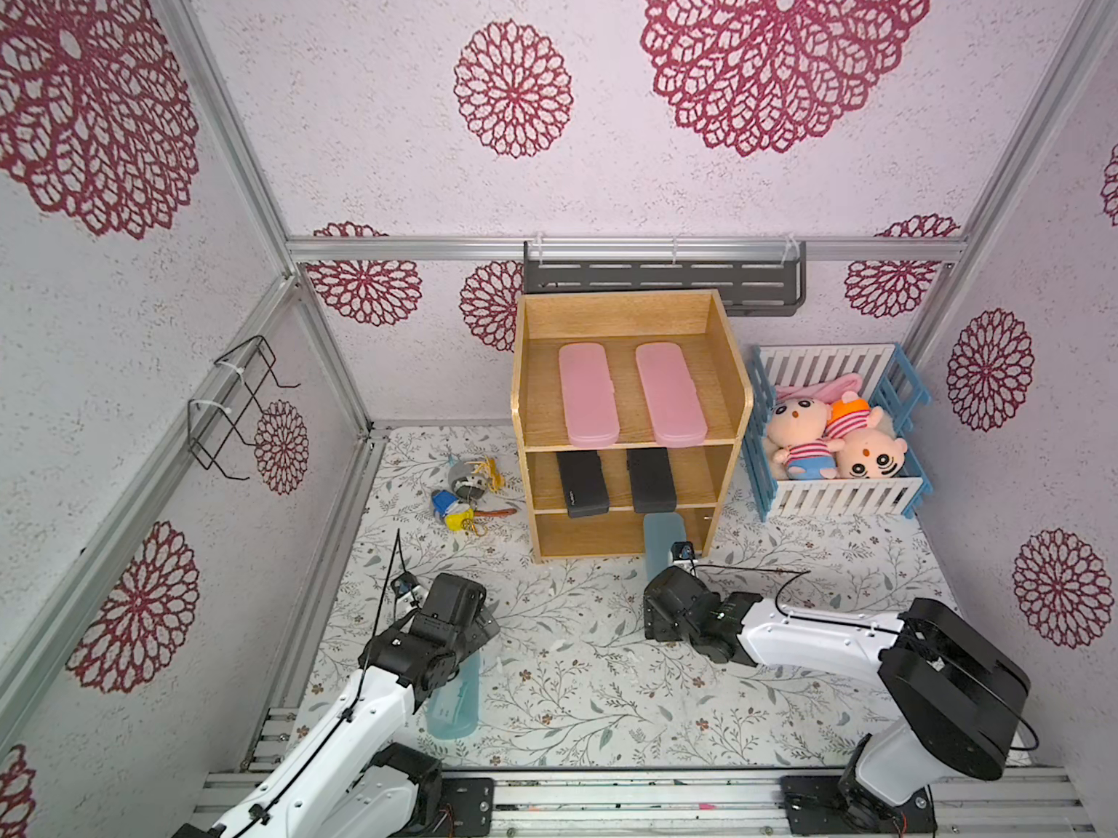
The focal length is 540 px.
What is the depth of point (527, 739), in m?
0.82
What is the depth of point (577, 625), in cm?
93.3
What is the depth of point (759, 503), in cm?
108.0
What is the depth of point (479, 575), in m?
1.00
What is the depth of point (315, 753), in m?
0.47
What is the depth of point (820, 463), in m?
1.02
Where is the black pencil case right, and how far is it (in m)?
(654, 463), 0.925 m
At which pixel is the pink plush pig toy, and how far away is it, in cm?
(797, 420), 103.1 cm
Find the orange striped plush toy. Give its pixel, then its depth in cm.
(864, 447), 101.5 cm
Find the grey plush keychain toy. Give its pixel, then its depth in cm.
(467, 486), 105.7 cm
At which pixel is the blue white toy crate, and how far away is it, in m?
(893, 383), 1.154 m
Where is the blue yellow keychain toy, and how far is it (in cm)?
(458, 516), 103.2 cm
